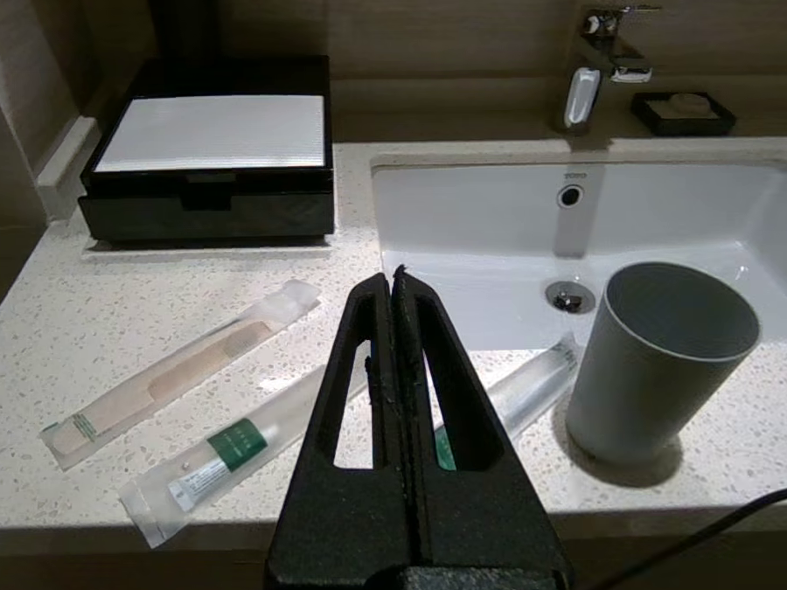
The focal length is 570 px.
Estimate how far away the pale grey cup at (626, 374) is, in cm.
32.8
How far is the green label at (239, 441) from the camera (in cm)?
34.2
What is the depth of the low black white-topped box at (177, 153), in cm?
50.1
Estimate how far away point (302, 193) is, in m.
0.478
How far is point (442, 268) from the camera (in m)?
0.700
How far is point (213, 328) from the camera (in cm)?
44.3
